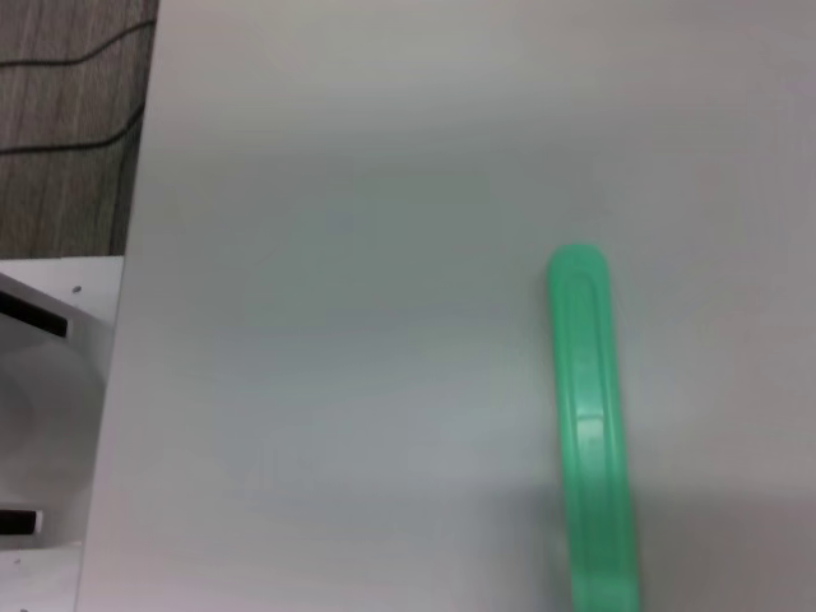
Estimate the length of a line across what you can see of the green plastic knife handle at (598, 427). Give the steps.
True size ≈ 1.5 cm
Endpoints: (559, 431), (622, 426)
Size in pixels = √((622 - 559)² + (431 - 426)²) = 63 px
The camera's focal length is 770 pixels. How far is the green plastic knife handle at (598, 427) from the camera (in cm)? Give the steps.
Distance = focal length · true size / size in pixels = 770 · 1.5 / 63 = 18.3 cm
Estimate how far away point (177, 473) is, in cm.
21.2
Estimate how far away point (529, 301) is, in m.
0.208
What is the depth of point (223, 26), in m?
0.251
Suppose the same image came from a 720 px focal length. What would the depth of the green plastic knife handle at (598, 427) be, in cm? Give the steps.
Distance = focal length · true size / size in pixels = 720 · 1.5 / 63 = 17.1 cm
